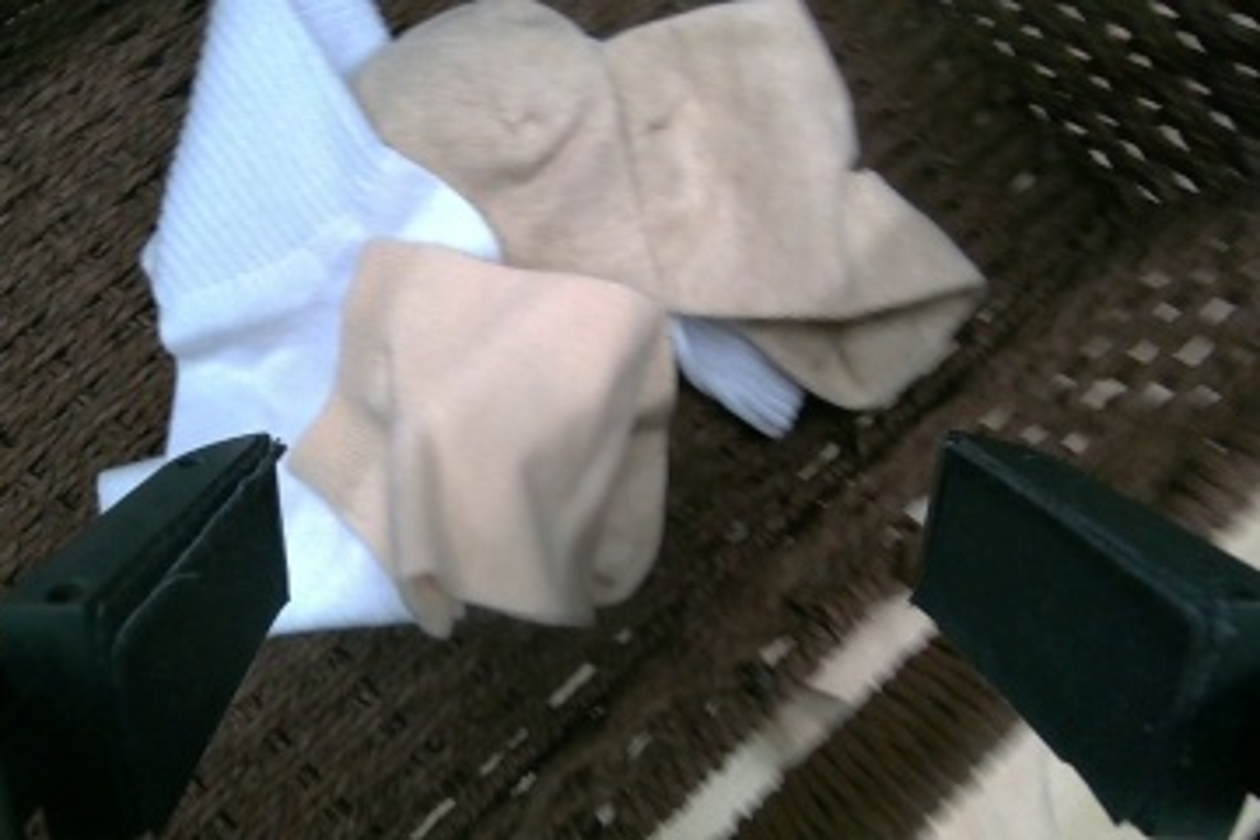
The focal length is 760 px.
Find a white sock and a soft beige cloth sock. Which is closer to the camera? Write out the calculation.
White sock: pixel (726, 365), depth ≈ 21.1 cm
Soft beige cloth sock: pixel (481, 449), depth ≈ 15.9 cm
Comparison: 15.9 < 21.1
Closer to the camera: soft beige cloth sock
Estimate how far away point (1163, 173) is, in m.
0.212
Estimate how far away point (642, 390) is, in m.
0.197
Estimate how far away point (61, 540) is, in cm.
20.0
